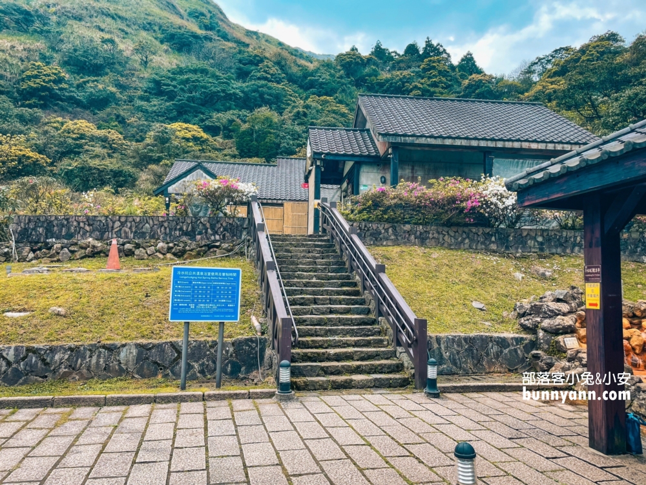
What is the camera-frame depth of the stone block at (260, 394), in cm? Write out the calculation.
Edge pixels: (249, 394), (275, 393)
True size parallel to the image plane ≈ 38.2 cm
Apparent size = √((275 − 249)² + (394 − 393)²) = 26 px
Focal length ≈ 430 px
Distance from the camera = focal length × true size / apparent size = 430 × 38.2 / 26 = 631.8 cm
